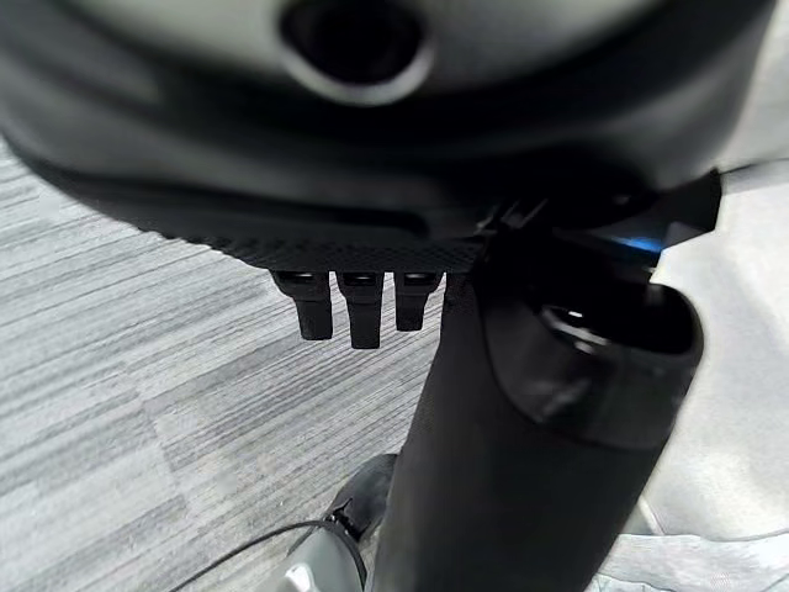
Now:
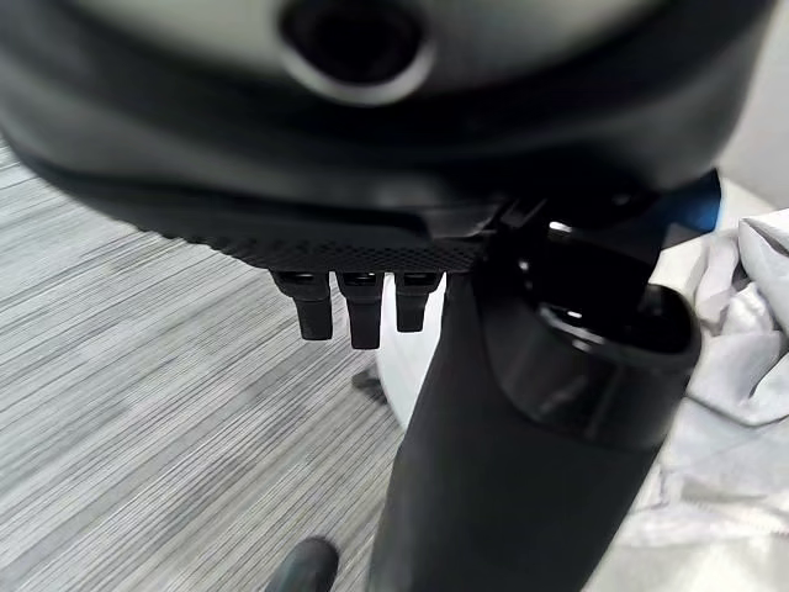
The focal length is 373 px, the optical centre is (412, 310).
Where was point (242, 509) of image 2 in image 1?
[328, 410]
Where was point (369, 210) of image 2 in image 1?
on the gripper
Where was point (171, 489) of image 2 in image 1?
[269, 375]
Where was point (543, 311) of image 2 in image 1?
on the gripper
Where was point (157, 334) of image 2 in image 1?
hidden
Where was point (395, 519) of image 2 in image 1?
on the gripper
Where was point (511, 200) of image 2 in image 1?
on the gripper
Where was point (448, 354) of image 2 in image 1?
on the gripper
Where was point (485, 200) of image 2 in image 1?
on the gripper
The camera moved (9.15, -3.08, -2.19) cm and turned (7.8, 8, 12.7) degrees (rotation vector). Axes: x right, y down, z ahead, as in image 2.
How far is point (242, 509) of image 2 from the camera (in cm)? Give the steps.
Same point in image 1: (328, 410)
Lens distortion: small
Corrected for the turn = (328, 410) rotated by (-7.8, -8, -12.7) degrees = (298, 496)
Parallax in x = 298 - 242 = 56 px
Pixels from centre = 298 - 412 = -114 px
Depth = (focal length * move right - pixels from centre * move ahead) / parallax = (373 * 9.15 - (-114) * (-2.19)) / 56 = (3412.95 - 249.66) / 56 = 3163.29 / 56 = 56.5 cm
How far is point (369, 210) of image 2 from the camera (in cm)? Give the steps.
Same point in image 1: it moves with the camera, so can't triangulate
Depth by eye ~ 6.1 cm
